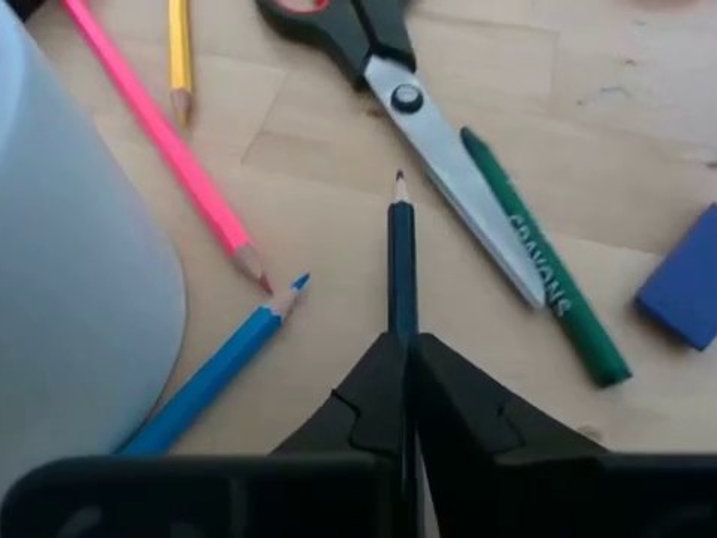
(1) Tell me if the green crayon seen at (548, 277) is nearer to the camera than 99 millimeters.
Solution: No
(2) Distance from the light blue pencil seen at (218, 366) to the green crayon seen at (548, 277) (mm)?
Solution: About 90 millimeters
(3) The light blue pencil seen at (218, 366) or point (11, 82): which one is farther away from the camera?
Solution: The light blue pencil seen at (218, 366)
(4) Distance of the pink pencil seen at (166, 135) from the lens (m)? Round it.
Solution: About 0.16 meters
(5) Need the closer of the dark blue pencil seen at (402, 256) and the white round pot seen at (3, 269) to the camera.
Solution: The white round pot
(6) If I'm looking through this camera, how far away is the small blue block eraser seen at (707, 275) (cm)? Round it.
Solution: About 13 centimeters
